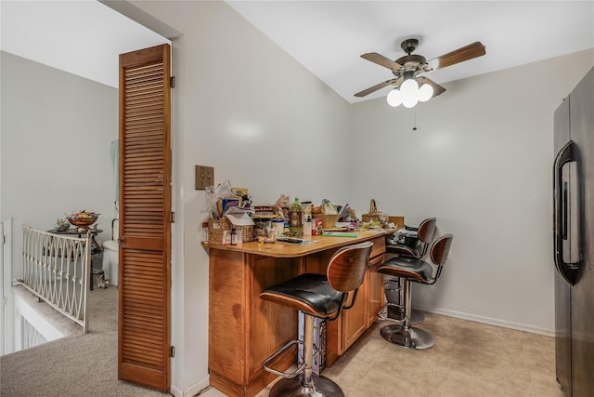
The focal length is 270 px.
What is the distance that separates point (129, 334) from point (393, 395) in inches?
68.1

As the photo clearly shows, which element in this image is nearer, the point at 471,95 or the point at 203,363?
the point at 203,363

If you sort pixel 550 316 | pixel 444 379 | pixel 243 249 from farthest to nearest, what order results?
1. pixel 550 316
2. pixel 444 379
3. pixel 243 249

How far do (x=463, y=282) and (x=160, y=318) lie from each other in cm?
293

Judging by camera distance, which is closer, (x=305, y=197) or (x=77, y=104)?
(x=305, y=197)

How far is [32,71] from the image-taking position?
321 cm

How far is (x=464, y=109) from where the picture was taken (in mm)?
2980

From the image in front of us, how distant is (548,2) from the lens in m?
1.88

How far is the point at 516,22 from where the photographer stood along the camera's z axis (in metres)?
2.10

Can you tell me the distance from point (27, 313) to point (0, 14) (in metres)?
2.86

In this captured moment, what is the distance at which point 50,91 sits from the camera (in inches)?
132

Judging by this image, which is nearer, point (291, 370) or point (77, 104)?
point (291, 370)

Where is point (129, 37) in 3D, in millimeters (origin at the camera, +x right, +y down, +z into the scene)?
(-1429, -1370, 2340)

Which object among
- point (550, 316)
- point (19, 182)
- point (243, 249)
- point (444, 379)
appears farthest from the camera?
point (19, 182)

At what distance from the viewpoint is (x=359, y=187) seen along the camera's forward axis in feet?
12.0

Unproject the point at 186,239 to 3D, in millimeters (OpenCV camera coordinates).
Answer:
(-671, 247, 1659)

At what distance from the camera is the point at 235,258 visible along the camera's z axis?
164 cm

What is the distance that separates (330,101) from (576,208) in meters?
2.50

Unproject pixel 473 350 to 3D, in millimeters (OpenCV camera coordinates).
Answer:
(1466, 1254, 2273)

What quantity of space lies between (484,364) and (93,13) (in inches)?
154

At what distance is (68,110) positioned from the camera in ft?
11.5

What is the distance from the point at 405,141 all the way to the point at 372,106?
653 mm

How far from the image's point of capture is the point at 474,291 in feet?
9.48
